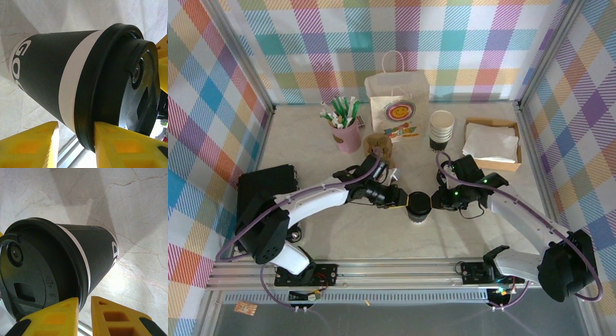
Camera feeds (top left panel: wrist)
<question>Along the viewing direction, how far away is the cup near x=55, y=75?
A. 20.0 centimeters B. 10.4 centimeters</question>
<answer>B</answer>
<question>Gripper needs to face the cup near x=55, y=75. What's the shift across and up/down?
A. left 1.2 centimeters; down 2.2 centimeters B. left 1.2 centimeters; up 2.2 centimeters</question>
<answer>B</answer>
